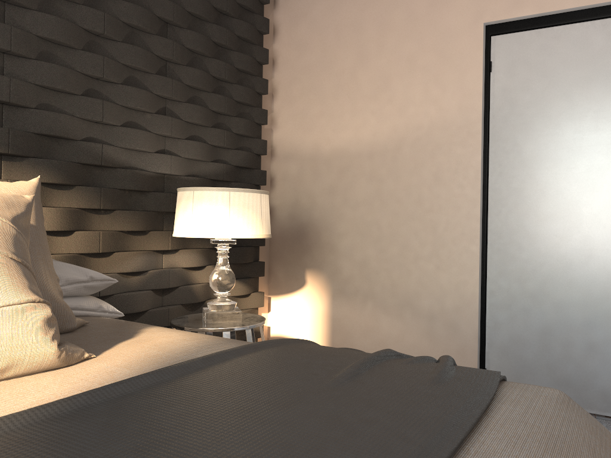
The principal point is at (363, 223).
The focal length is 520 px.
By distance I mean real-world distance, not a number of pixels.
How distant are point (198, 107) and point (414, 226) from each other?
1.40 meters

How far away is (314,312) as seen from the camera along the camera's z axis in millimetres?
3450

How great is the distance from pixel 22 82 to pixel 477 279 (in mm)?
2333

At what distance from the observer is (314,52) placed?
137 inches

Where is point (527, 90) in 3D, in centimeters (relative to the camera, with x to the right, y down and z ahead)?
(90, -73, 287)

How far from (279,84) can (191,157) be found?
1.01m

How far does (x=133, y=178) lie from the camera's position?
2.53 m

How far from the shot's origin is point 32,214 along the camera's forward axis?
1524mm

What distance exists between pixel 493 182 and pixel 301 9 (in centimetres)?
176

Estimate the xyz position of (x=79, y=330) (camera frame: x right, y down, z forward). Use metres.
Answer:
(-0.83, 0.31, 1.54)

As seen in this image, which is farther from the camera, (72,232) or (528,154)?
(528,154)

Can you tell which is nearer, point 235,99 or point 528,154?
point 528,154

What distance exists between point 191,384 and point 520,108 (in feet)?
7.95

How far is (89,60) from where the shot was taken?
91.8 inches

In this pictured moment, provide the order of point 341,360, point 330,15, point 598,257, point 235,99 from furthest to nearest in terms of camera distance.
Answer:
point 330,15
point 235,99
point 598,257
point 341,360

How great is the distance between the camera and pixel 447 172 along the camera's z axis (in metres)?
3.02

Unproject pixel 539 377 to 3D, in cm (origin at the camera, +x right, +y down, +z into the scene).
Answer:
(95, 82, 282)

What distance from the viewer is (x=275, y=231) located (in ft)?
11.8

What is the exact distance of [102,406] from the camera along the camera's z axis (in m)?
0.87

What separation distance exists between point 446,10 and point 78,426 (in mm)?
2878

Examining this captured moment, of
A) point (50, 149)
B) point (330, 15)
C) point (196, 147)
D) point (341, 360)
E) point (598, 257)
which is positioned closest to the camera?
point (341, 360)

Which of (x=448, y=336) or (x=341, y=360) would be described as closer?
(x=341, y=360)

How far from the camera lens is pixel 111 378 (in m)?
1.08
